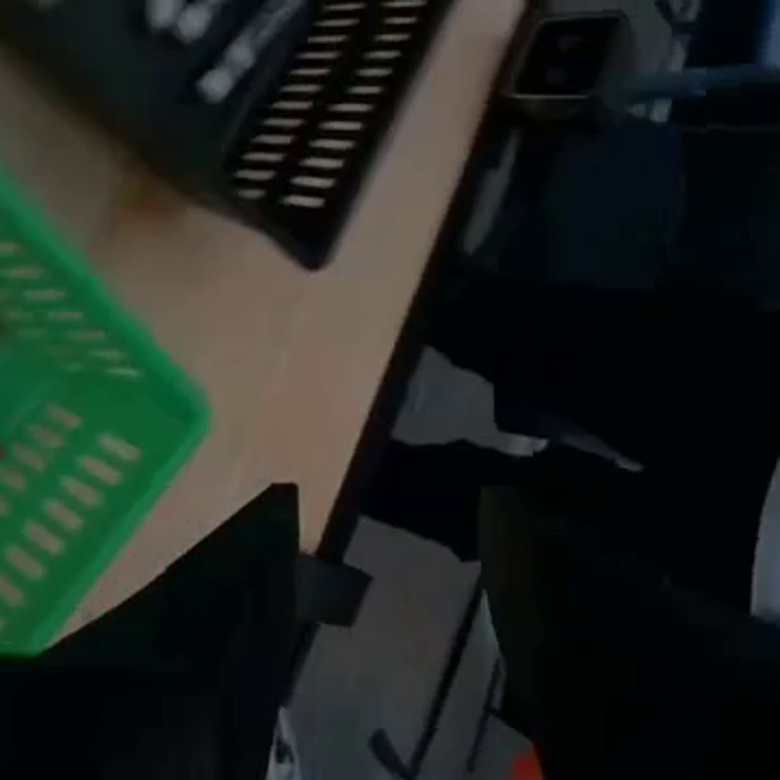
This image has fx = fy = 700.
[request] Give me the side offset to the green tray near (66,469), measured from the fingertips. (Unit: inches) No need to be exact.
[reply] For the green tray near (66,469): 3 inches left.
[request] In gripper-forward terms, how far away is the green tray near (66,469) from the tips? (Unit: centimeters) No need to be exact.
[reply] Approximately 7 centimeters.
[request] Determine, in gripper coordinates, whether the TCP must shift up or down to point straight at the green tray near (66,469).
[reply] Shift down.
